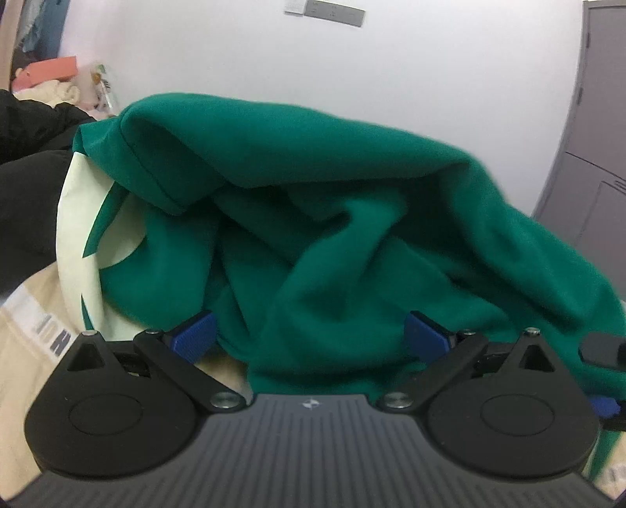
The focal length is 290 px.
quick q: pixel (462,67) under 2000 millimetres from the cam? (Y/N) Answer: Y
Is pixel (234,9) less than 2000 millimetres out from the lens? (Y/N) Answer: Y
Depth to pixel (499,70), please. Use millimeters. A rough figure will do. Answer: 1044
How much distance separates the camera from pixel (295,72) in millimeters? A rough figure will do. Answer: 1110
